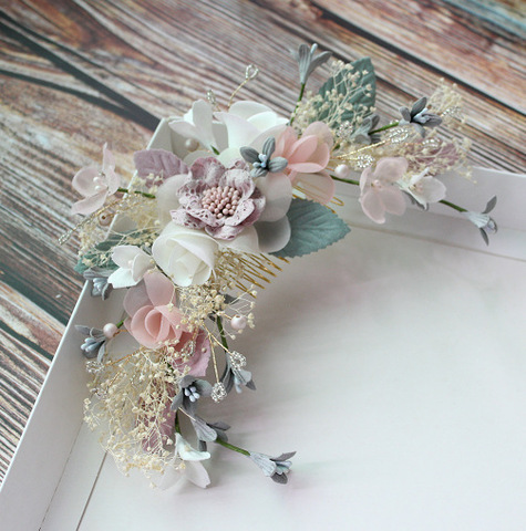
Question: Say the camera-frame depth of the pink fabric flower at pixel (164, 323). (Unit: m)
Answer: Looking through the camera, the pink fabric flower at pixel (164, 323) is about 0.360m away.

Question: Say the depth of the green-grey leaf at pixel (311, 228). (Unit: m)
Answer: Looking through the camera, the green-grey leaf at pixel (311, 228) is about 0.375m away.

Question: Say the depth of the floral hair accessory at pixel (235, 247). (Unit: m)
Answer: Looking through the camera, the floral hair accessory at pixel (235, 247) is about 0.355m away.

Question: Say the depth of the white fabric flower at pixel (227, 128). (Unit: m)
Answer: Looking through the camera, the white fabric flower at pixel (227, 128) is about 0.378m away.

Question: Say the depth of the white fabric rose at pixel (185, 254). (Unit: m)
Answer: Looking through the camera, the white fabric rose at pixel (185, 254) is about 0.356m away.

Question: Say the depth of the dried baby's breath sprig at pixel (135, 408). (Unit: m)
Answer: Looking through the camera, the dried baby's breath sprig at pixel (135, 408) is about 0.352m away.

